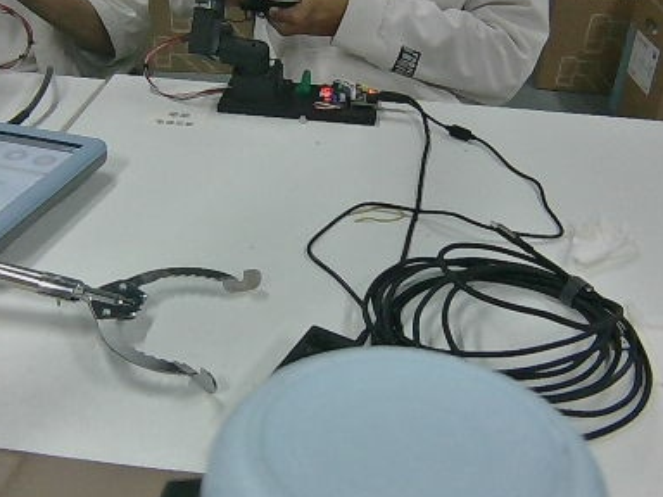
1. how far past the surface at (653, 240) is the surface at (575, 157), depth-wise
By about 0.137 meters.
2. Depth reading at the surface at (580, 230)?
0.801 meters, roughly.
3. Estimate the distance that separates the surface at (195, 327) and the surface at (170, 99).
About 0.444 meters, straight-line.
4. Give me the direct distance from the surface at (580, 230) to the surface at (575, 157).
I get 0.167 meters.
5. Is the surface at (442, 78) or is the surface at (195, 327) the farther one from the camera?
The surface at (442, 78) is the farther one.
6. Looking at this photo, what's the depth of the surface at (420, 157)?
Depth: 0.920 meters.
